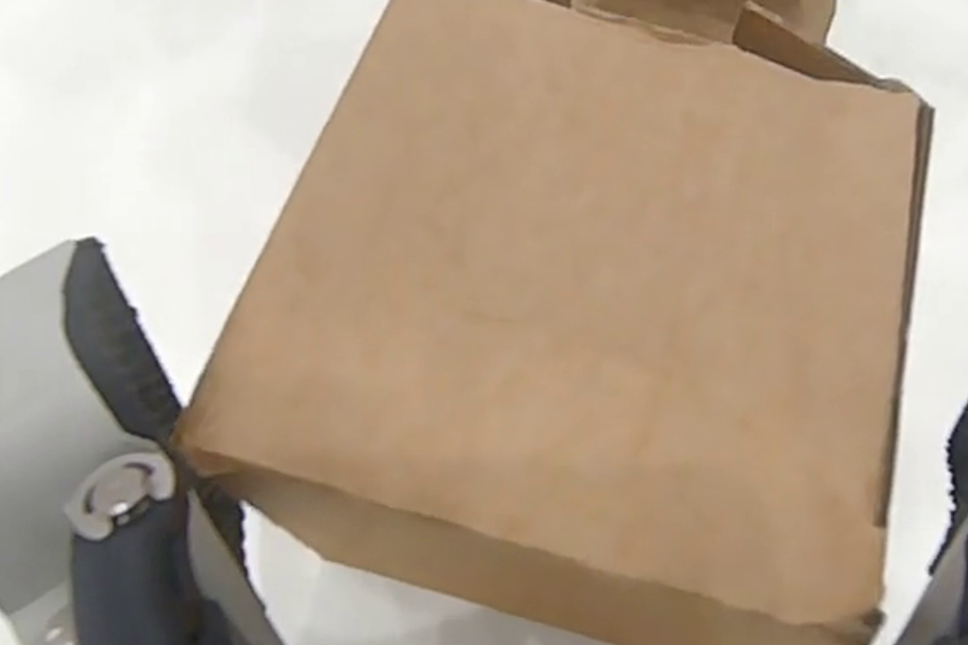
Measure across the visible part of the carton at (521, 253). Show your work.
Actual size ~ 8.2 cm
Edge pixels: (295, 186), (903, 368)
Size in pixels = sqrt((903 - 295)**2 + (368 - 186)**2) = 635 px
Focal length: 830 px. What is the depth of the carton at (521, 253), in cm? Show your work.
Distance = focal length * actual size / size in pixels = 830 * 8.2 / 635 = 10.7 cm
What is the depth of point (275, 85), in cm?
21.0
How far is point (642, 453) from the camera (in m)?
0.096
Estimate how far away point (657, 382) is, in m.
0.099
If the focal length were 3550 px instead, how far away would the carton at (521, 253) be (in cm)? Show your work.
Distance = focal length * actual size / size in pixels = 3550 * 8.2 / 635 = 45.8 cm
